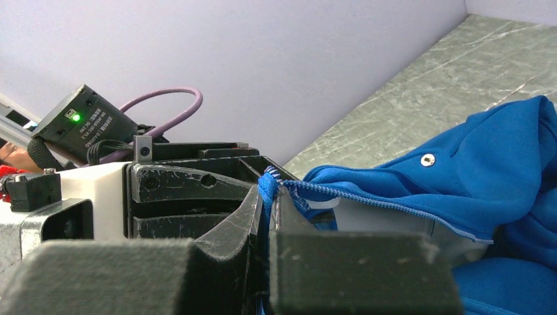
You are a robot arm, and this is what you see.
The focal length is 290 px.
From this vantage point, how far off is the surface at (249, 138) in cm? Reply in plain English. Its depth is about 78.6 cm.
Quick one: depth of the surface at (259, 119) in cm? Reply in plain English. Roughly 76.5 cm from the viewpoint.
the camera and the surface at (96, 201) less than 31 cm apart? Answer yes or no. yes
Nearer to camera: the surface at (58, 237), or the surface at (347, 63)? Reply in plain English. Looks like the surface at (58, 237).
